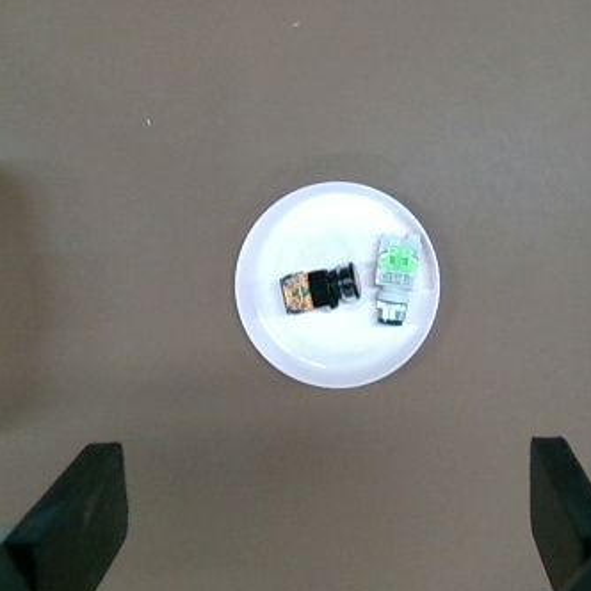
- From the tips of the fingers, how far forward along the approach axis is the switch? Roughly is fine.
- 439 millimetres
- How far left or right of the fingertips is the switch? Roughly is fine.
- Left by 30 millimetres
